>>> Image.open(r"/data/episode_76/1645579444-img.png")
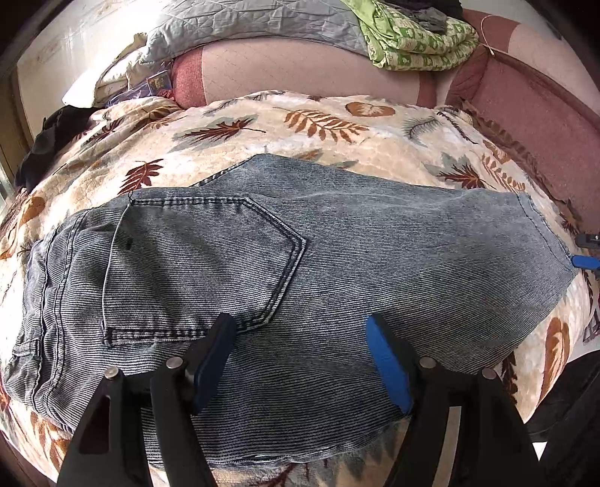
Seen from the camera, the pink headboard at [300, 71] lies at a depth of 447 mm.
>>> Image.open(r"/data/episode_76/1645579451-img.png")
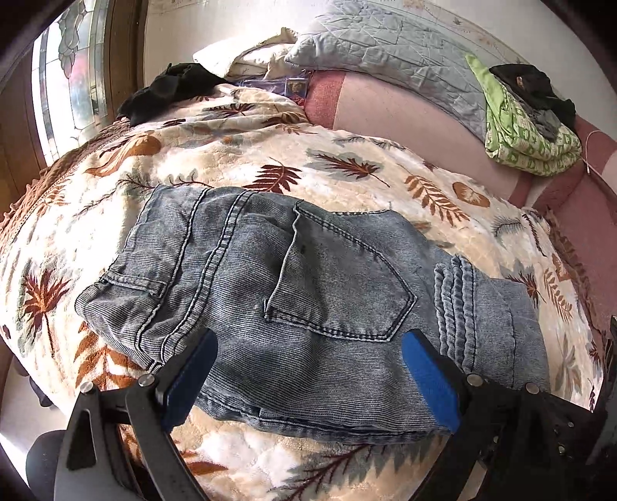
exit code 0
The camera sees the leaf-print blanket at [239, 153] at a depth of 341 mm.
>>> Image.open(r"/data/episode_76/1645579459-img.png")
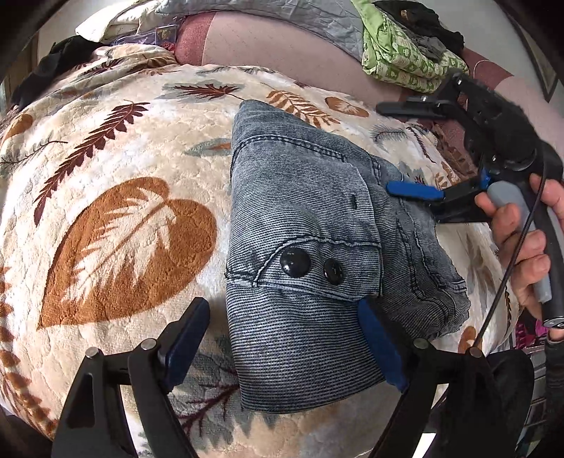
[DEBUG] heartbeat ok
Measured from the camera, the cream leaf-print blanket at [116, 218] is 127 mm away.
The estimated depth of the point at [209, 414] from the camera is 88 mm.
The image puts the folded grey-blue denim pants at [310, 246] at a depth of 106 mm.
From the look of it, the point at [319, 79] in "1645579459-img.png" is 487 mm from the camera.
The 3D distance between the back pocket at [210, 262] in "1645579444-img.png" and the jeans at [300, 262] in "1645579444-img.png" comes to 57 mm.
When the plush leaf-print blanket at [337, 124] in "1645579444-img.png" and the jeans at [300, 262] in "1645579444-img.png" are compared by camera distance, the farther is the plush leaf-print blanket.
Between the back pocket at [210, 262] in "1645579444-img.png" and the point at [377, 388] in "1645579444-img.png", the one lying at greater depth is the back pocket at [210, 262] in "1645579444-img.png".
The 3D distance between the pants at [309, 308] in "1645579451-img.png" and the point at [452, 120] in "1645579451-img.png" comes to 679 mm.
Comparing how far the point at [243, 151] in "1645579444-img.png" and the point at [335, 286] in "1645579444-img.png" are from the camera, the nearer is the point at [335, 286] in "1645579444-img.png".
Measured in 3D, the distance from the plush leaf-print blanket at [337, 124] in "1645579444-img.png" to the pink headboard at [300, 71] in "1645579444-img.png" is 304 mm.
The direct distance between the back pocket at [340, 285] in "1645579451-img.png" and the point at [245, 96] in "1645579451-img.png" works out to 611 mm.
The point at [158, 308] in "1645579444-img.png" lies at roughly 108 mm from the camera.
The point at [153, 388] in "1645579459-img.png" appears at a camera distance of 47 mm.
